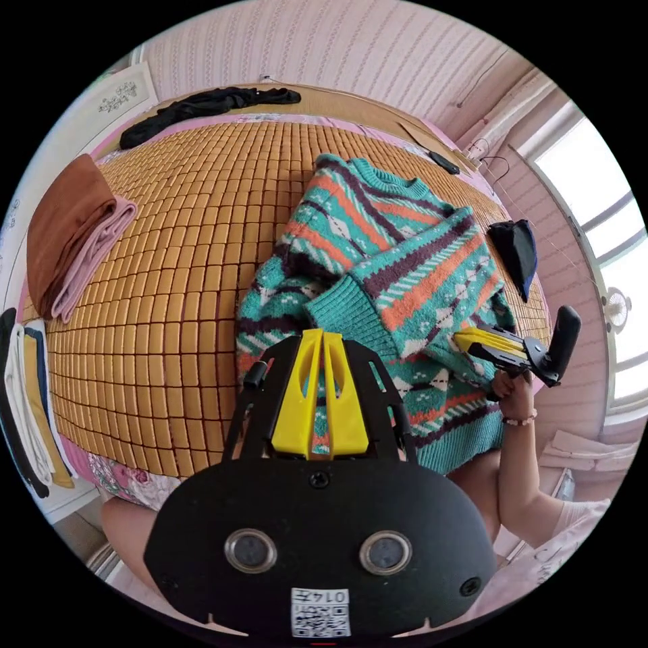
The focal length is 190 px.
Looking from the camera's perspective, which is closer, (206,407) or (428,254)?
(206,407)

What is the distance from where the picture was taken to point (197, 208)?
253 millimetres

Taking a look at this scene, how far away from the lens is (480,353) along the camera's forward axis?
8.80 inches

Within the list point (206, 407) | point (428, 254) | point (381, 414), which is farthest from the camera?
point (428, 254)

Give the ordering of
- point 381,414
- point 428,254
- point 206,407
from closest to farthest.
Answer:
point 381,414, point 206,407, point 428,254

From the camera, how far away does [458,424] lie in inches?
10.28

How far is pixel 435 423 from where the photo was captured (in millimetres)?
238

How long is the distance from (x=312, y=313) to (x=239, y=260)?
0.150 metres

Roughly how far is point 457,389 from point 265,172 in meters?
0.573

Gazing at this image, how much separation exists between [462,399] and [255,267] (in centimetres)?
40.6

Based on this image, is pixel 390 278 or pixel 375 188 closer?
pixel 390 278

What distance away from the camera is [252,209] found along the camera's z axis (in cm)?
28.1

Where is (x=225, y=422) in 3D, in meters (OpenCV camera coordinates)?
(-0.129, 0.116, 0.205)

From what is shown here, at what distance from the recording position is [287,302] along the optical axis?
231mm

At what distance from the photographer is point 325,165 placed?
10.32 inches

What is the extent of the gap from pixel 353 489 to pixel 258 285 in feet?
0.731

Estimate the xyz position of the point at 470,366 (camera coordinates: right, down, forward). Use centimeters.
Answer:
(24.2, 5.8, 26.2)

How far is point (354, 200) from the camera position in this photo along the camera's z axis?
28.8 cm

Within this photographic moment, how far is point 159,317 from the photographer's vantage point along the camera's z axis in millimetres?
203

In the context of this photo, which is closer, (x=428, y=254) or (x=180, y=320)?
(x=180, y=320)

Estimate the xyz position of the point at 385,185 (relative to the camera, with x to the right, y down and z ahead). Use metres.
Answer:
(0.140, -0.345, 0.359)

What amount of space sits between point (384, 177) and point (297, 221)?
0.310m

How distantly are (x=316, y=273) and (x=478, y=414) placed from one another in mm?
391
